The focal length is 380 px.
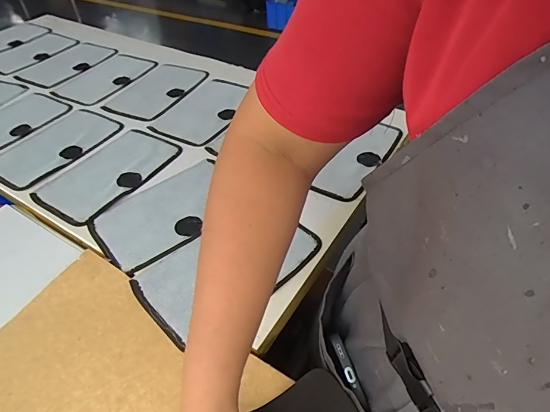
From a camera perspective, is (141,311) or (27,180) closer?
(141,311)

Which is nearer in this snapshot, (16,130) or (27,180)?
(27,180)

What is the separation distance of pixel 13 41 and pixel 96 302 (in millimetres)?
921

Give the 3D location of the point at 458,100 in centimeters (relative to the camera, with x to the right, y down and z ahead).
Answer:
(7.3, -4.2, 15.1)

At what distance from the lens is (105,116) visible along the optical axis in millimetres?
752

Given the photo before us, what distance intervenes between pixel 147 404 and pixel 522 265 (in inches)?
14.52

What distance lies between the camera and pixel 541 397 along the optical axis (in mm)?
133

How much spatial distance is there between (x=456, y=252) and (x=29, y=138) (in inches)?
30.64

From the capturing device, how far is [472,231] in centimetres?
14.7

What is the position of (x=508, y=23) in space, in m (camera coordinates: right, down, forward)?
(0.084, -0.065, 0.136)

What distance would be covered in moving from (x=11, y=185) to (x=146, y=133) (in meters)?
0.23

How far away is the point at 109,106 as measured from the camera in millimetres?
773

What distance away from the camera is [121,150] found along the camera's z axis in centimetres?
66.7

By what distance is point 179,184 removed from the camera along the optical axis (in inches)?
23.74

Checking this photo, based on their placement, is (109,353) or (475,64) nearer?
(475,64)

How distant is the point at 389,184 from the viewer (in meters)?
0.20

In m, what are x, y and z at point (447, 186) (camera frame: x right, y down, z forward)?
(0.072, -0.008, 0.159)

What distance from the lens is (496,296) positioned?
0.14 metres

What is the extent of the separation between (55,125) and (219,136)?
321 mm

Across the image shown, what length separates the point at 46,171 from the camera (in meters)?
0.63

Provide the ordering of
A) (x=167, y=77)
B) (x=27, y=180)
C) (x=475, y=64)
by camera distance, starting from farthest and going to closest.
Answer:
1. (x=167, y=77)
2. (x=27, y=180)
3. (x=475, y=64)

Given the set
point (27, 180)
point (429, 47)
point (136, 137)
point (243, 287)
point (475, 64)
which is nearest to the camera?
point (475, 64)

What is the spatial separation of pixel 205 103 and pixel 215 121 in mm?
73
